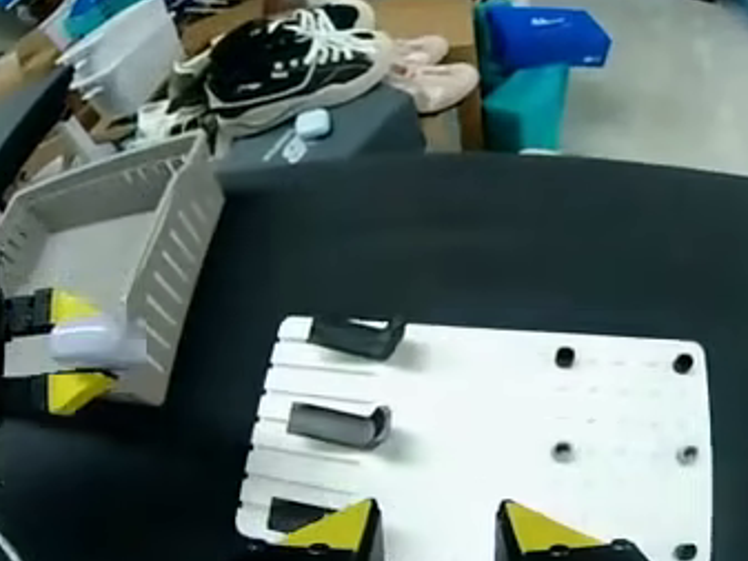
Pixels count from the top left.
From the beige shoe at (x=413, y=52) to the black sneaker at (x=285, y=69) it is 343 mm.
